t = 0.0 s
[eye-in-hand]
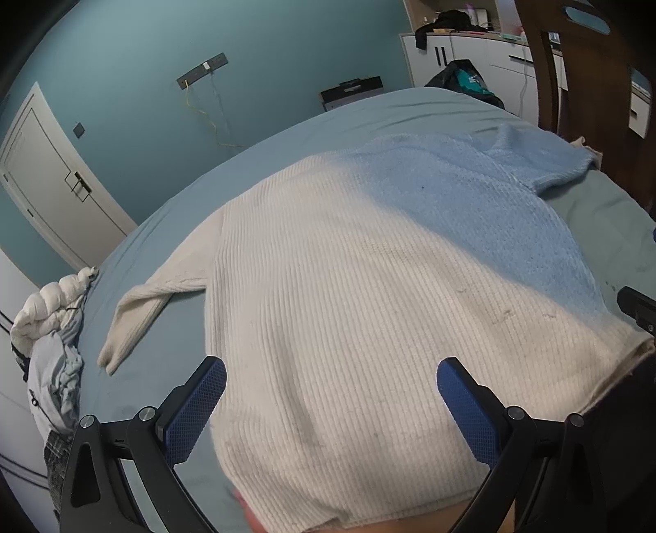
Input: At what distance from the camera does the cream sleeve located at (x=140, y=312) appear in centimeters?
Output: 41.1 centimeters
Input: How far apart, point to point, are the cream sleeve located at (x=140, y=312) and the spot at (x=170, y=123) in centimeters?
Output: 146.0 centimeters
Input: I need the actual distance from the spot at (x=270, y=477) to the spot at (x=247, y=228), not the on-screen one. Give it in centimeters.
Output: 40.3 centimeters
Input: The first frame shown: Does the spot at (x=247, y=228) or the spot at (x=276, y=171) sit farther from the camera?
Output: The spot at (x=276, y=171)
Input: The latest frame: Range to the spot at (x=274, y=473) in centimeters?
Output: 19.2 centimeters
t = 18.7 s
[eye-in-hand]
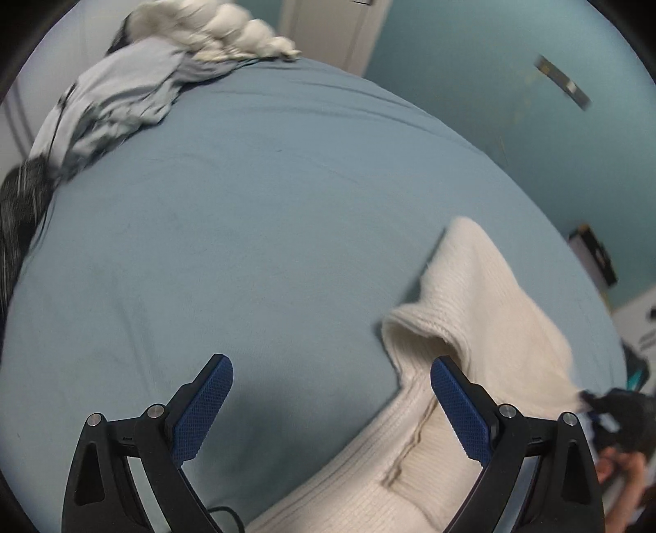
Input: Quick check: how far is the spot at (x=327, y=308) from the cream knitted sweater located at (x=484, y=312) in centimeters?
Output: 21.3 centimeters
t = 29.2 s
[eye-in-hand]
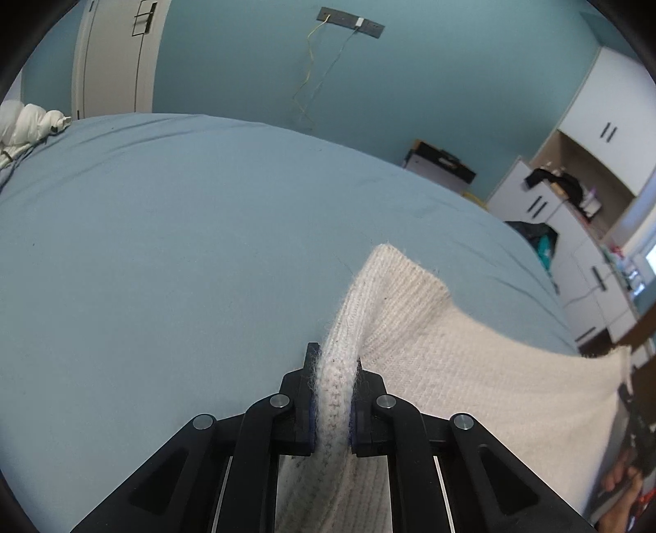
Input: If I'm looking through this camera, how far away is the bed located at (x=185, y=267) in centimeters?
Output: 24.8 centimeters
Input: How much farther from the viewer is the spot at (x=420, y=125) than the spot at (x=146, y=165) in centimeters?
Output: 85.4 centimeters
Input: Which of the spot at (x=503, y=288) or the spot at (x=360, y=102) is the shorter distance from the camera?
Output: The spot at (x=503, y=288)
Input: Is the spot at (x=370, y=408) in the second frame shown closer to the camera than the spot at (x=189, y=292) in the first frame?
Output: Yes
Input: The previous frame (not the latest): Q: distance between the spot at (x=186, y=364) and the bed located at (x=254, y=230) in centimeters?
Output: 16.4 centimeters
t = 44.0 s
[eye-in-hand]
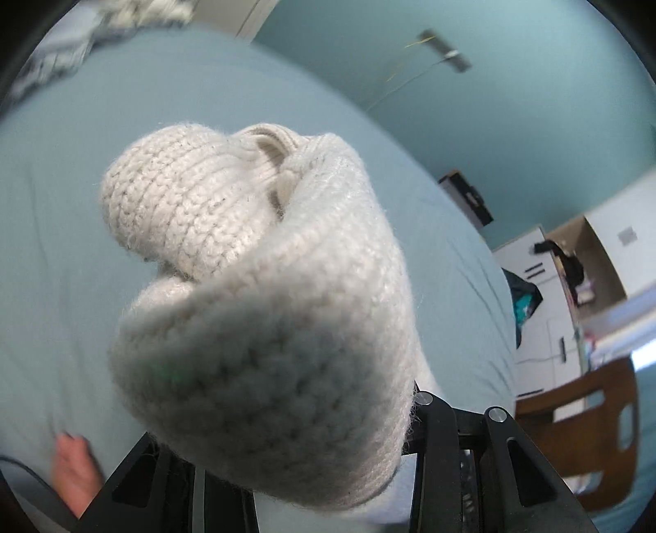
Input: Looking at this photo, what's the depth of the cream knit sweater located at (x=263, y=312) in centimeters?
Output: 3.8 centimeters
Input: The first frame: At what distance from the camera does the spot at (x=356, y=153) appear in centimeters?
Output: 49.1 centimeters
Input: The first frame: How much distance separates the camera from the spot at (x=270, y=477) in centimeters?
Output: 18.8 centimeters
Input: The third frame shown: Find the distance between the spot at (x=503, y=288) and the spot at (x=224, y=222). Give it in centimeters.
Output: 56.7 centimeters
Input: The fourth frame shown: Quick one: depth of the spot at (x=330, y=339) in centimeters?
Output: 4.2 centimeters
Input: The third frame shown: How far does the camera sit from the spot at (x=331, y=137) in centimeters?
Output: 124.3 centimeters
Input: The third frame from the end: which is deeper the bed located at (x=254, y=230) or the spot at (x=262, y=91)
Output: The spot at (x=262, y=91)
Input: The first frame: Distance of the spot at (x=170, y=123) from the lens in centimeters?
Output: 114.3 centimeters
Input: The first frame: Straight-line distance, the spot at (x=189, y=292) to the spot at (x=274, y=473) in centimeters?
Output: 34.9 centimeters
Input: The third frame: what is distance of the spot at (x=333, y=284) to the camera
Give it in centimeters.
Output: 30.7 centimeters
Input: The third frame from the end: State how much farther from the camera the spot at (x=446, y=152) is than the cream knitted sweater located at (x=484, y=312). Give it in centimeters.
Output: 18.2 centimeters
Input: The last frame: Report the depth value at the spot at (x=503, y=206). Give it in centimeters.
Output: 130.8 centimeters
